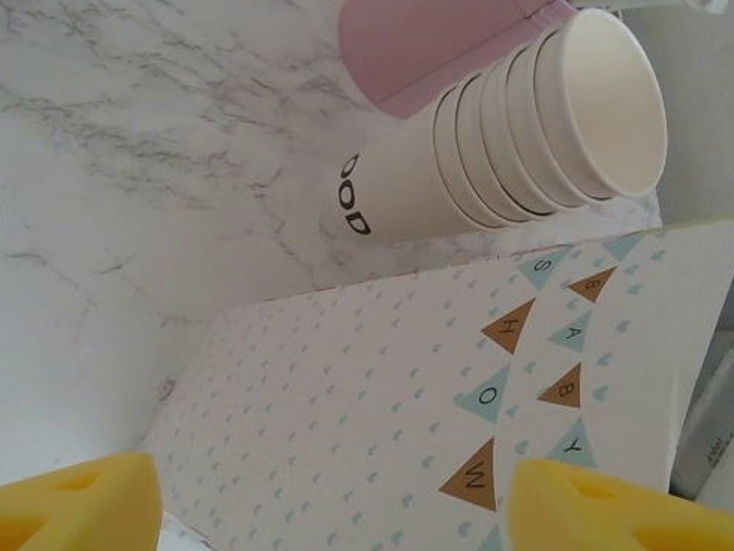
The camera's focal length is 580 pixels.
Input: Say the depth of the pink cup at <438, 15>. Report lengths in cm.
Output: 37 centimetres.
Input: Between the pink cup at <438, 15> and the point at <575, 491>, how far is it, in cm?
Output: 35 centimetres.
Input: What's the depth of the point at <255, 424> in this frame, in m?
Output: 0.21 metres.
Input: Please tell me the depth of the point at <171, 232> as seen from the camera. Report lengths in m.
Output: 0.33 metres.
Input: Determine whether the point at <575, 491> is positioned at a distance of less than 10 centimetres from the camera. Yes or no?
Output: Yes.
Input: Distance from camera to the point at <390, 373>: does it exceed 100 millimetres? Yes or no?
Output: Yes.
